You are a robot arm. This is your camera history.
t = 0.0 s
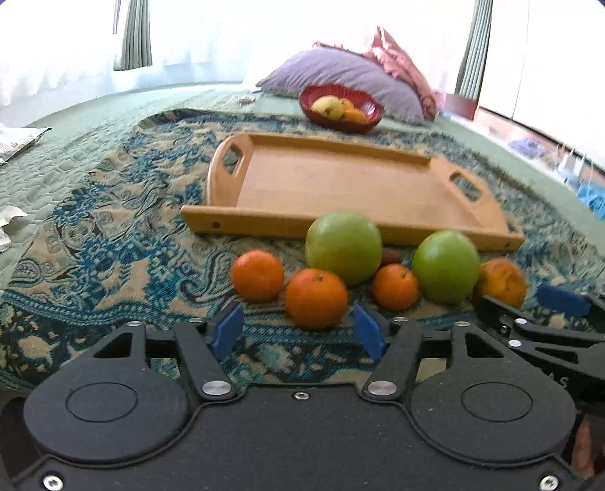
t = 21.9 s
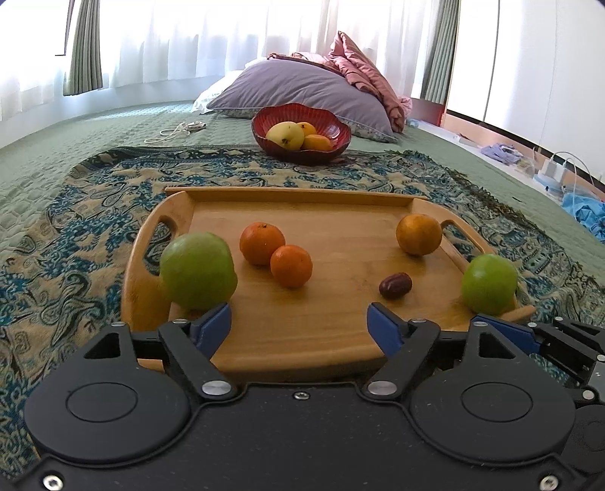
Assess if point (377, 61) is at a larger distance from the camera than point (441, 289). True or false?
true
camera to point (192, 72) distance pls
roughly 132.6 cm
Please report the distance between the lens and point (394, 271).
roughly 27.2 cm
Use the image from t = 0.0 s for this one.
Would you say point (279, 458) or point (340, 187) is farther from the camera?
point (340, 187)
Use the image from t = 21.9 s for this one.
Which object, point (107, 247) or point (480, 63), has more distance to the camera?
point (480, 63)
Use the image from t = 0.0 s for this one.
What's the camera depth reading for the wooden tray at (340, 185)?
roughly 34.4 cm
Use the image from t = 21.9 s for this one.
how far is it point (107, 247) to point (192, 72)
roughly 150.1 cm
